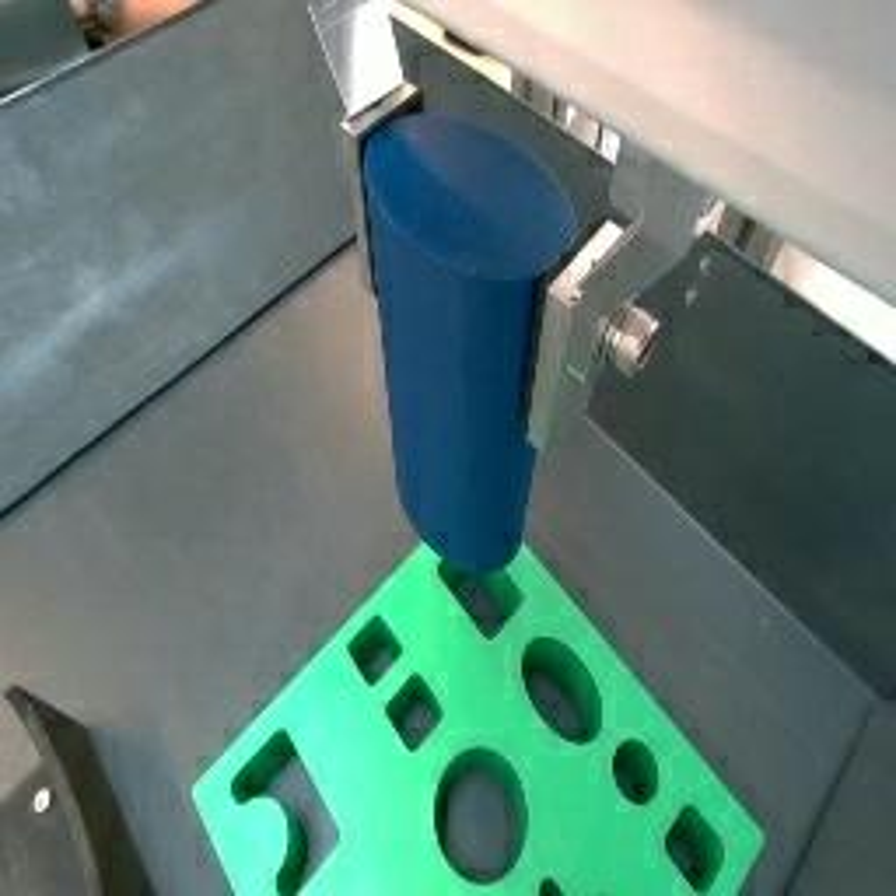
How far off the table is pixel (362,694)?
4.9 cm
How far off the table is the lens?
38.8 cm
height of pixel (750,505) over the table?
4.5 cm
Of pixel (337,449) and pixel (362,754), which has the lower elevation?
pixel (337,449)
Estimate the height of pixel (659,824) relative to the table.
5.0 cm
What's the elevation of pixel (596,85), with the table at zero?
34.6 cm
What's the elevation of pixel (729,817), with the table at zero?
5.0 cm
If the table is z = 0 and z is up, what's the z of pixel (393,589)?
5.0 cm
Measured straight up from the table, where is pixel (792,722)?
0.0 cm
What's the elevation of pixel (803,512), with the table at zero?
6.9 cm
